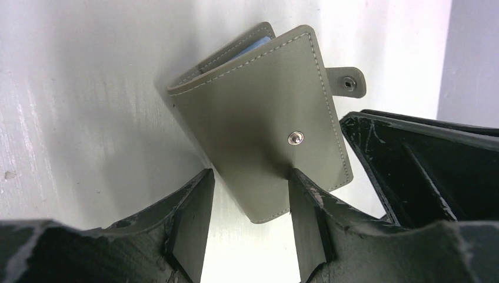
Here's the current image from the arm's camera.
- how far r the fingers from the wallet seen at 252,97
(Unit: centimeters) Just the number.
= 4.9
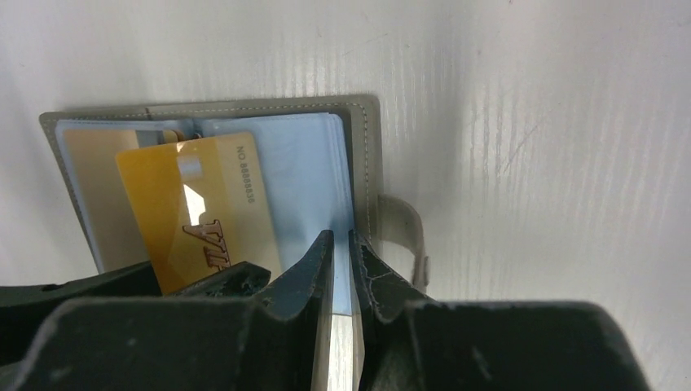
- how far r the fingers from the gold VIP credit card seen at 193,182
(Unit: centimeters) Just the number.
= 6.9
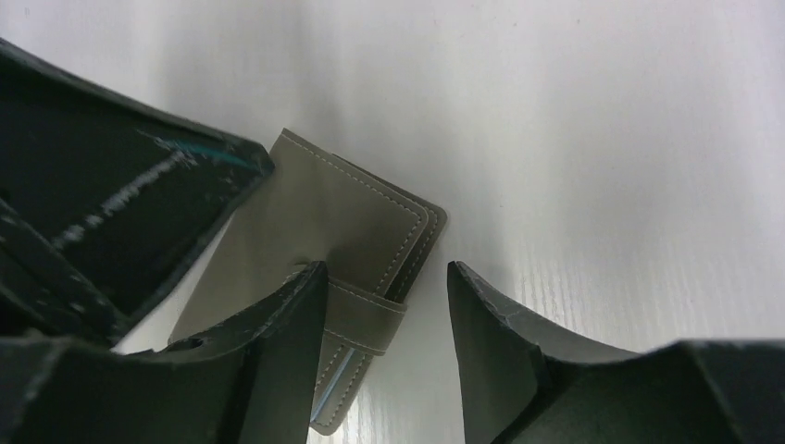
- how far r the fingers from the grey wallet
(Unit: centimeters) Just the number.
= 3.5
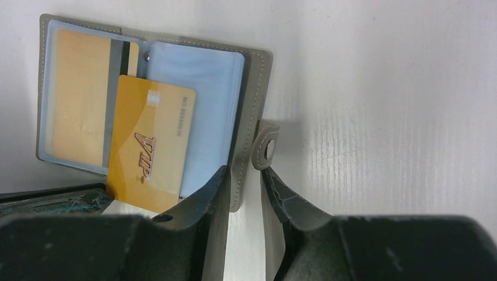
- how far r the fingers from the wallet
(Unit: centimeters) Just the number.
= 5.9
